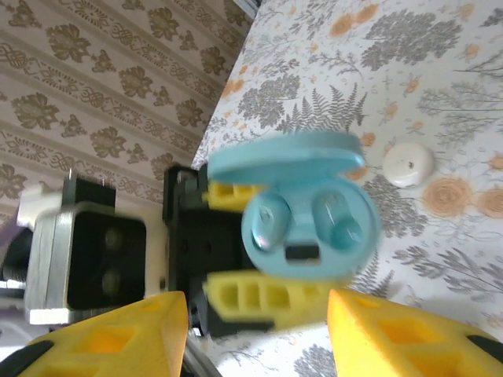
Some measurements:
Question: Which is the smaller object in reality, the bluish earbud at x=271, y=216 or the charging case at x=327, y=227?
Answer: bluish earbud

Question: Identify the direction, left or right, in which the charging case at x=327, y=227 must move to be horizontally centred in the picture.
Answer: left

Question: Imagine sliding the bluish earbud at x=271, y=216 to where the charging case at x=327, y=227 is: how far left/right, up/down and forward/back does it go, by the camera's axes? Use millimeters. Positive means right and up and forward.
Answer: 22, -4, -5

